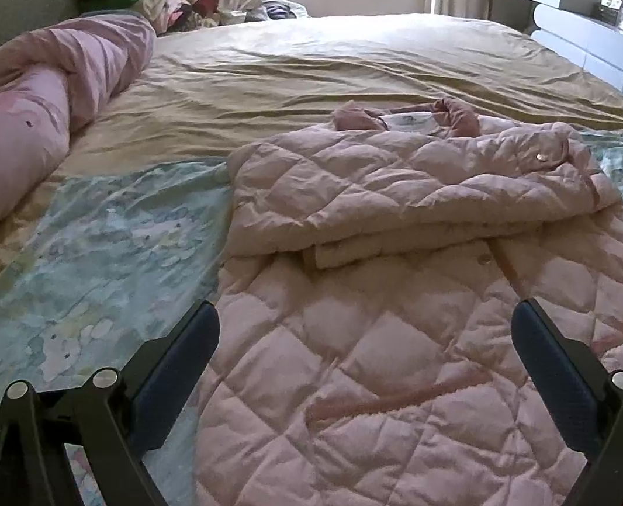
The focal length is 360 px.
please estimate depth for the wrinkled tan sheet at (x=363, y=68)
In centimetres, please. It's roughly 80.7 cm from the lens.
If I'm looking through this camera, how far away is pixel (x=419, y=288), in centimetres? Close to 32.6 cm.
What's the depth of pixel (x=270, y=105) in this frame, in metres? Approximately 0.705 m.
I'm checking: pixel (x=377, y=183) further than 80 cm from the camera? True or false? False.
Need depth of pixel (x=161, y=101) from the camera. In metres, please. It's about 0.792 m away.
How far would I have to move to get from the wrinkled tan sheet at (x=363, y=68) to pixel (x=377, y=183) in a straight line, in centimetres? Roughly 59.3 cm in a straight line.
